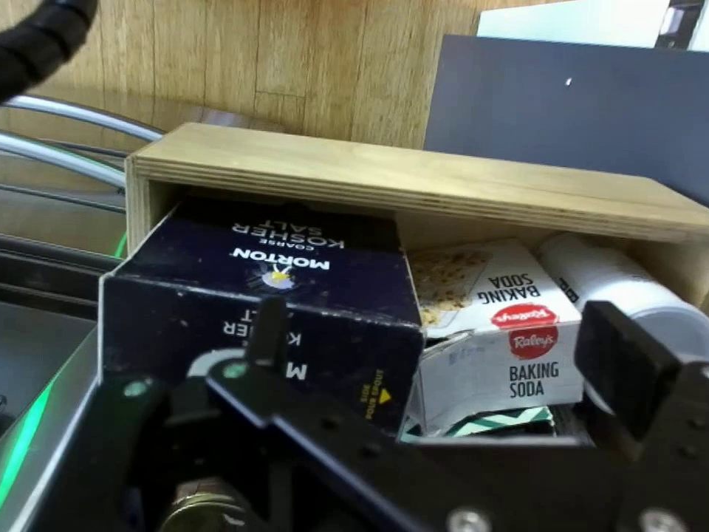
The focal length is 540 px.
Input: Find the depth of the white can seen at [637, 295]. (in centimeters)
Output: 29.0
Input: So how far away from us is the dark Morton salt box seen at [269, 281] in this picture (centimeters)?
Output: 23.5
Input: How far off is point [62, 94] from whoever took this picture (centimeters)?
Output: 140.4
Input: What's the z-distance of point [205, 82] from the camera (centimeters)?
Output: 144.7
Input: In this picture, how far from the camera is the baking soda box seen at [504, 332] (centimeters)?
Output: 27.7
Input: Quick one: depth of point [86, 233] (centimeters)?
Output: 62.0
